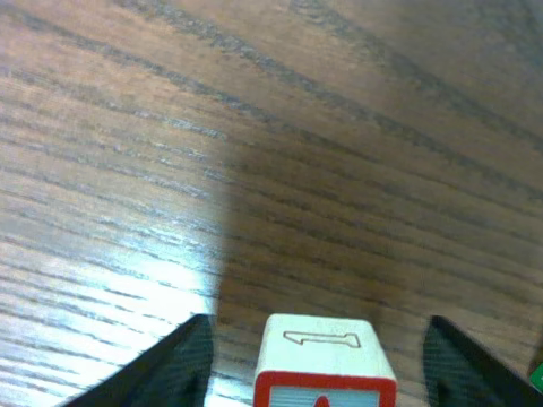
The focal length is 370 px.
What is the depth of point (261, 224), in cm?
10.5
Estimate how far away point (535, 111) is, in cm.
10.6
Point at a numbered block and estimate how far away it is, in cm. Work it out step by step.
Location: (324, 366)
Opposite edges: (259, 360), (386, 360)
Size in the image = 386 − 259 = 127 px
True size ≈ 2.8 cm
Depth = focal length × true size ÷ size in the image = 370 × 2.8 ÷ 127 = 8.2 cm
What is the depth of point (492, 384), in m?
0.060
